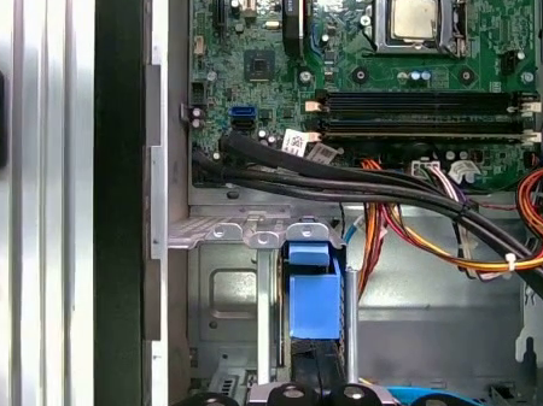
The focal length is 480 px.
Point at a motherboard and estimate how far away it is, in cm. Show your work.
Location: (365, 6)
Opposite edges: (192, 33), (535, 33)
Span in the image = 535 - 192 = 343 px
Real span ~ 24.4 cm
Depth = focal length * real span / span in the image = 480 * 24.4 / 343 = 34.1 cm
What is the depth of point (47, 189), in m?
0.355
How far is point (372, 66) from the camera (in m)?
0.338
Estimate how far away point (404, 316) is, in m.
0.351
